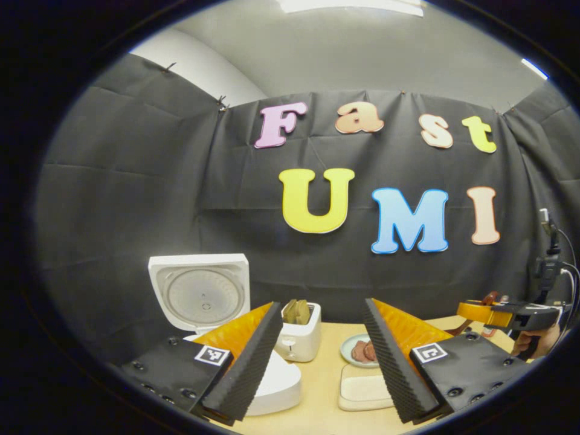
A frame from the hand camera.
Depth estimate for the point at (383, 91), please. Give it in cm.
80.4 cm

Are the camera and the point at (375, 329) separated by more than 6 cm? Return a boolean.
true

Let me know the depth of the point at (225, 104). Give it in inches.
48.2 in

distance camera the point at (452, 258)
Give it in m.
0.626 m

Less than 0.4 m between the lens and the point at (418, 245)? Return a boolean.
false

